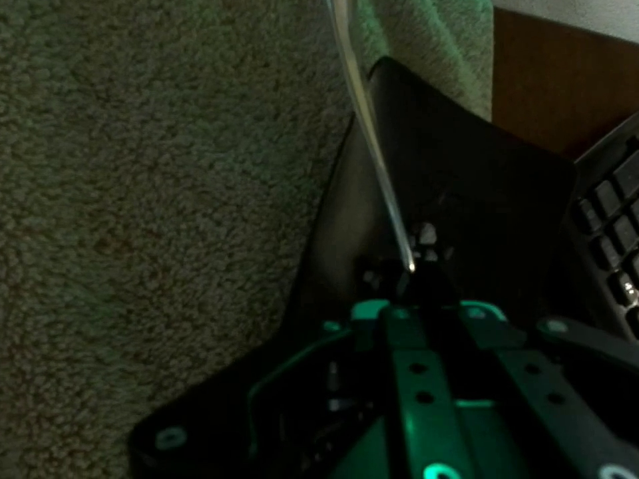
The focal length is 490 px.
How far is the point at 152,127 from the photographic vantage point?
0.159 m

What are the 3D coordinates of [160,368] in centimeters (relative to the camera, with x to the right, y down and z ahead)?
(-4.9, 4.0, 15.0)

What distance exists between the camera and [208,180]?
166 millimetres

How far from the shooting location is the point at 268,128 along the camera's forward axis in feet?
0.583

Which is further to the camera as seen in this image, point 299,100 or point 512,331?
point 299,100

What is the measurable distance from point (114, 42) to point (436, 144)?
0.117m

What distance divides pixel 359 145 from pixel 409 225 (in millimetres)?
38

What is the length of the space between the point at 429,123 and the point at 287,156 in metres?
0.054

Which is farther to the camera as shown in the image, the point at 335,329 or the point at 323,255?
the point at 323,255

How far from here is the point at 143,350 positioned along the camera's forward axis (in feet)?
0.488

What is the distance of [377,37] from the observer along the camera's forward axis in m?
0.199

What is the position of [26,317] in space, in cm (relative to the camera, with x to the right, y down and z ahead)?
(-8.0, 2.2, 13.4)

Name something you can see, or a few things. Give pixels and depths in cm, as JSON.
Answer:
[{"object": "black plate", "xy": [482, 159], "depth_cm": 19.1}, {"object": "spoon", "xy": [371, 133], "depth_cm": 17.2}]

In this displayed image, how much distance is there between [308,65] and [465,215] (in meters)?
0.085

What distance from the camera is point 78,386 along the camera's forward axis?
0.454 ft

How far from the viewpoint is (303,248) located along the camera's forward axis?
0.176m

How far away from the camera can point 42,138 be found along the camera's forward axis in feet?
0.470

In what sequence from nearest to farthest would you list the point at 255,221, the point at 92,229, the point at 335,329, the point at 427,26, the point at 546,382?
the point at 546,382 < the point at 335,329 < the point at 92,229 < the point at 255,221 < the point at 427,26
